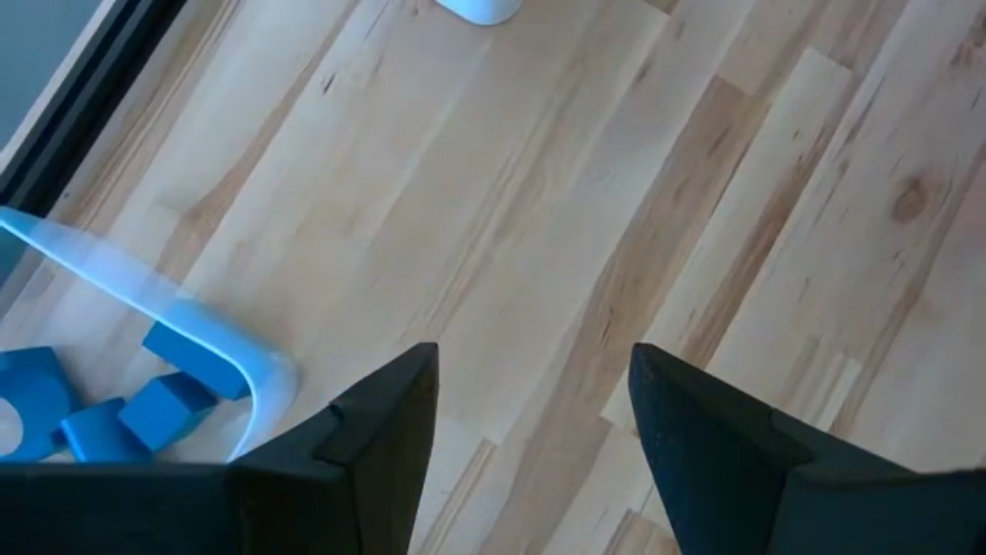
In the end effector frame, what up/down move lines me up with the blue block at pixel (173,403)?
[a] 10.1 cm down
[b] 10.1 cm up
[a]
Side offset from my fingertips to the blue block at pixel (173,403)?
[a] 18.9 cm left
[b] 18.9 cm right
[a]
Which direction, left or right, aligns the end effector with the smooth blue cube at pixel (182,353)?
[a] right
[b] left
[b]
How far must the jaws travel forward to reach the level of the blue block at pixel (173,403)?
[a] 30.6 cm
[b] 20.4 cm
[c] 13.7 cm
[c]
Along the approach direction, how far must the gripper still advance to reach the smooth blue cube at pixel (182,353)?
[a] 15.3 cm
[b] 24.0 cm
[a]
